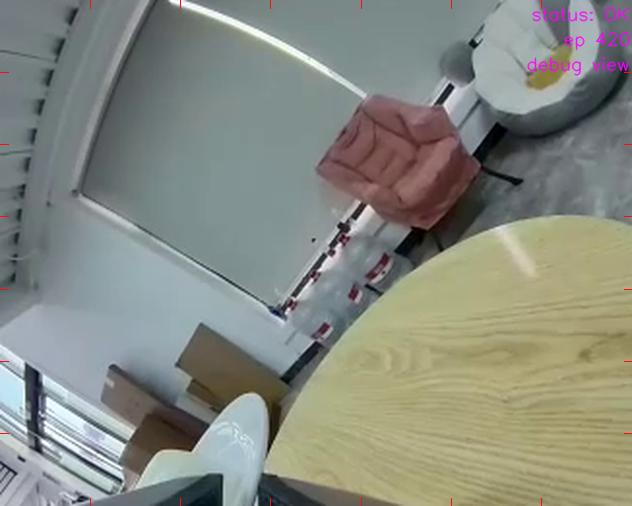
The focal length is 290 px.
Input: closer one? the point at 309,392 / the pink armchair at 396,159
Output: point at 309,392
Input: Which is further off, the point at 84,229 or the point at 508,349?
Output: point at 84,229
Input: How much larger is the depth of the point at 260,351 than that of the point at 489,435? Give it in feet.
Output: 7.2
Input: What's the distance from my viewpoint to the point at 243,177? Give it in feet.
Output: 7.1
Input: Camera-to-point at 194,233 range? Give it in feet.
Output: 7.4
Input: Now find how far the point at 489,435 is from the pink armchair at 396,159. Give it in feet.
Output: 5.9
